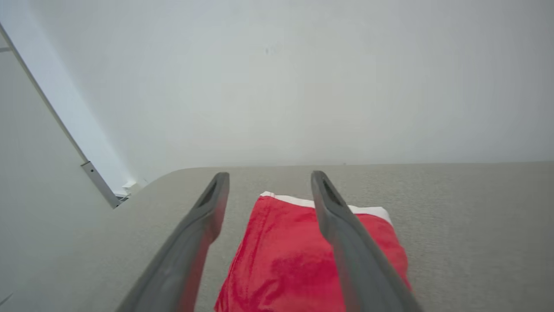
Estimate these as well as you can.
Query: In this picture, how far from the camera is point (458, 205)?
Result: About 24.9 cm.
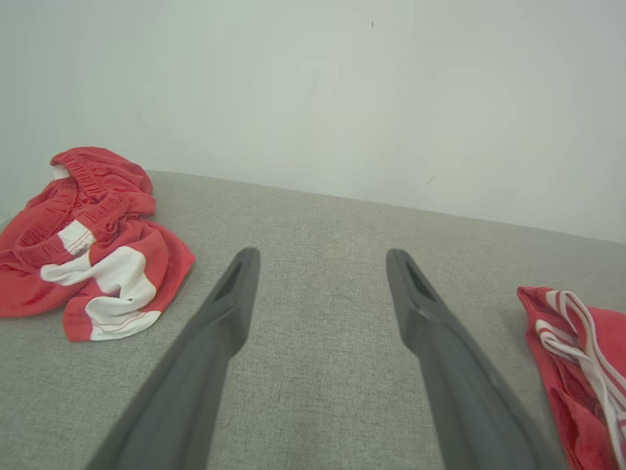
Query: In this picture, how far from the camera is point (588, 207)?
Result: About 67.2 cm.
